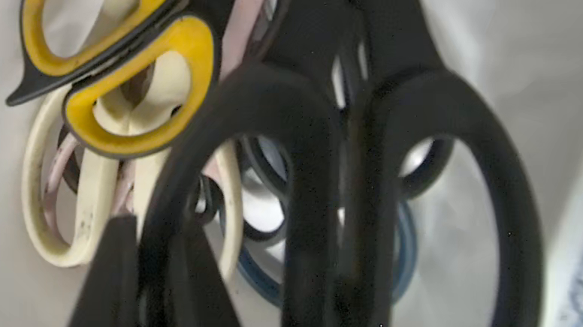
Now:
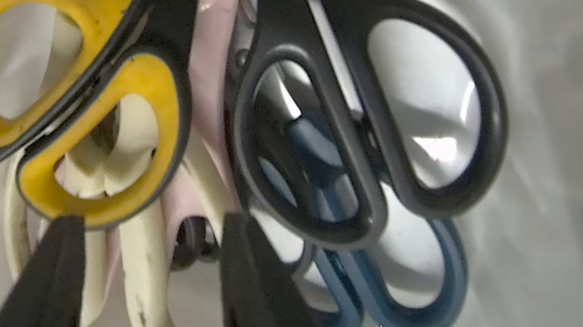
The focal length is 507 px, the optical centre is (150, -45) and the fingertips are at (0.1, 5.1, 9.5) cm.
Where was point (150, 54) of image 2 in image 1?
[197, 18]
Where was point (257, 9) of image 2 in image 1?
[275, 8]
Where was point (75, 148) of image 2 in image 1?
[111, 93]
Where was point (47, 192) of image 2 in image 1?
[86, 121]
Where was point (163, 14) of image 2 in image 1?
out of view
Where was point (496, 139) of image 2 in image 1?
[446, 141]
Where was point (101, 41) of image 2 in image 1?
[157, 2]
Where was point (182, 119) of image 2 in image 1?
[211, 80]
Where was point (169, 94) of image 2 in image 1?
[207, 54]
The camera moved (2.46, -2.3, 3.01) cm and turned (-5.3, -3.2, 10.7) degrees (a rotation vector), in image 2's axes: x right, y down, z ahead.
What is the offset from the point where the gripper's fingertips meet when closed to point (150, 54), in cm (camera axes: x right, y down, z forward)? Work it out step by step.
Match in image 1: (197, 18)
Lens distortion: small
Without the rotation = (197, 18) rotated by (5.3, 3.2, -10.7) degrees = (232, -41)
Parallax in y = -41 - 54 = -95 px
Pixels from centre = -41 - (-45) = 4 px
Depth = (focal length * move down - pixels from centre * move ahead) / parallax = (507 * (-2.3) - 4 * 3.01) / (-95) = (-1166.1 - 12.04) / (-95) = -1178.14 / (-95) = 12.4 cm
Right of the camera = (x - centre x) * depth / focal length = (150 - 150) * 12.4 / 507 = 0.0 cm
Down from the camera = (y - centre y) * depth / focal length = (54 - (-45)) * 12.4 / 507 = 2.4 cm
From the fingertips = (right, down, depth) - fingertips = (0.0, 2.4, 12.4) - (0.1, 5.1, 9.5) = (-0.1, -2.7, 2.9) cm
Between the fingers? no
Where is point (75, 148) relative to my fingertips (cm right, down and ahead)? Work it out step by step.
Match in image 1: (111, 93)
Lens distortion: small
Without the rotation = (111, 93) rotated by (5.3, 3.2, -10.7) degrees = (161, 46)
Parallax in y = 46 - 148 = -102 px
Pixels from centre = 46 - (-45) = 91 px
Depth = (focal length * move down - pixels from centre * move ahead) / parallax = (507 * (-2.3) - 91 * 3.01) / (-102) = (-1166.1 - 273.91) / (-102) = -1440.01 / (-102) = 14.1 cm
Right of the camera ~ -2.1 cm
Down from the camera ~ 5.0 cm
From the fingertips = (right, down, depth) - fingertips = (-2.1, 5.0, 14.1) - (0.1, 5.1, 9.5) = (-2.2, -0.1, 4.6) cm
Between the fingers? no
